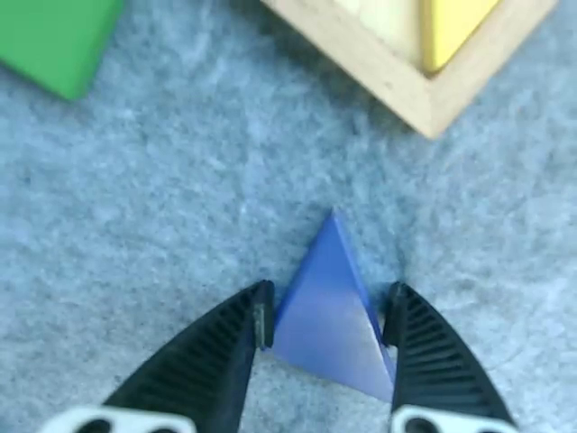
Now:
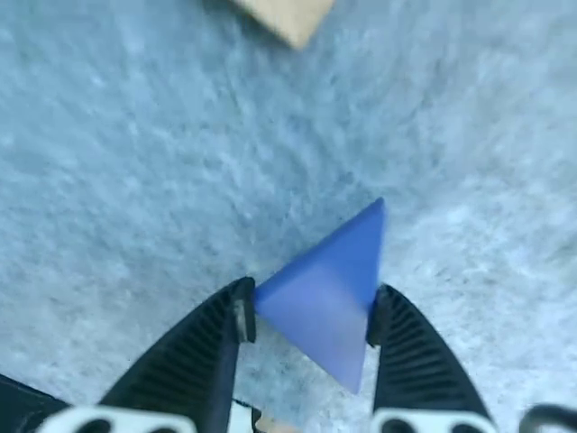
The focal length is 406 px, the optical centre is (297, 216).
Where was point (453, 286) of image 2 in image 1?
[549, 370]
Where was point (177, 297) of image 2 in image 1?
[254, 377]
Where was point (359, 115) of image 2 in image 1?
[472, 198]
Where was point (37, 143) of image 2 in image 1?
[136, 218]
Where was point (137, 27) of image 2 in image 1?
[262, 111]
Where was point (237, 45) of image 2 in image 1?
[359, 130]
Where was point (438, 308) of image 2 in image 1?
[531, 394]
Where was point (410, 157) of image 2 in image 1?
[519, 240]
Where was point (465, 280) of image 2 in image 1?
[561, 365]
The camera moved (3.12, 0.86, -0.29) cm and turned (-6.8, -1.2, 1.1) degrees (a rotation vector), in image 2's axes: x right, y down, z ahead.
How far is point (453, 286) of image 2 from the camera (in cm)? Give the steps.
In image 1: (549, 370)
Lens distortion: small
With the camera's turn undone = (549, 370) rotated by (6.8, 1.2, -1.1) degrees = (554, 314)
Parallax in x = 554 − 453 = 101 px
Pixels from centre = 554 − 297 = 257 px
Depth = (focal length × move right − pixels from centre × move ahead) ÷ parallax = (406 × 3.12 − 257 × (-0.29)) ÷ 101 = (1266.72 − (-74.53)) ÷ 101 = 1341.25 ÷ 101 = 13.3 cm
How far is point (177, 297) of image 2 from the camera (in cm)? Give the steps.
In image 1: (254, 377)
Lens distortion: small
With the camera's turn undone = (254, 377) rotated by (6.8, 1.2, -1.1) degrees = (267, 324)
Parallax in x = 267 − 177 = 90 px
Pixels from centre = 267 − 297 = -30 px
Depth = (focal length × move right − pixels from centre × move ahead) ÷ parallax = (406 × 3.12 − (-30) × (-0.29)) ÷ 90 = (1266.72 − 8.7) ÷ 90 = 1258.02 ÷ 90 = 14.0 cm
